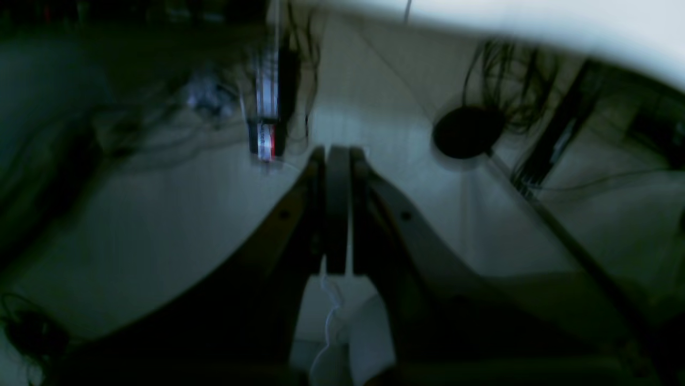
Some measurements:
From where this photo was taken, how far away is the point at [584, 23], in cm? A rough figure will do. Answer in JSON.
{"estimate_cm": 15}
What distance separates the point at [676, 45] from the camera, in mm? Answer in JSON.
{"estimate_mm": 154}
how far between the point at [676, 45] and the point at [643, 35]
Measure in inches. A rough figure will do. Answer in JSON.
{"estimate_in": 1}
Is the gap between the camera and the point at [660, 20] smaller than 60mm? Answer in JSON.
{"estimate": false}
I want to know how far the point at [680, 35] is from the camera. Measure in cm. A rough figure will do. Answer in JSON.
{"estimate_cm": 15}
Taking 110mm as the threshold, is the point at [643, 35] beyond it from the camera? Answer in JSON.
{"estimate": true}
